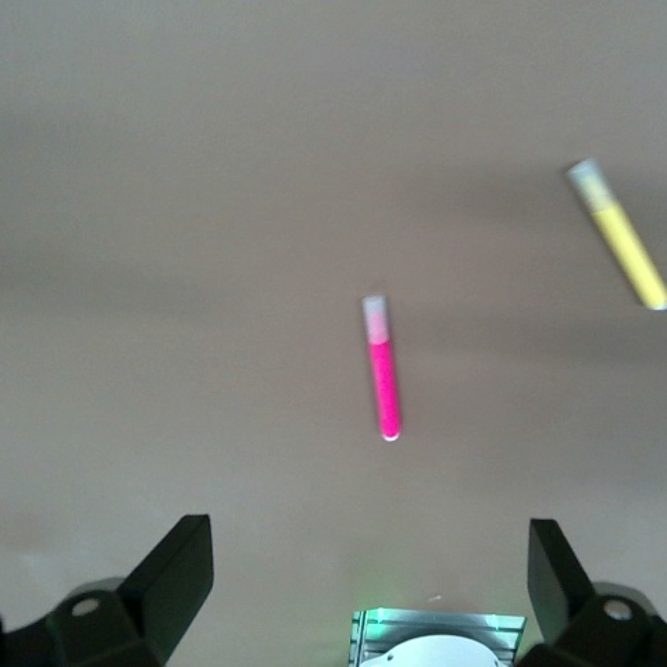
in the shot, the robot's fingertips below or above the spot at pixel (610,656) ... Above
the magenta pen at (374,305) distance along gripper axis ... 10.1 inches
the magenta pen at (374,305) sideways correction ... 0.6 inches left
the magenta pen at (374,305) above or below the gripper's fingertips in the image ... Above
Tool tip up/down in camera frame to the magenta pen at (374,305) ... Up
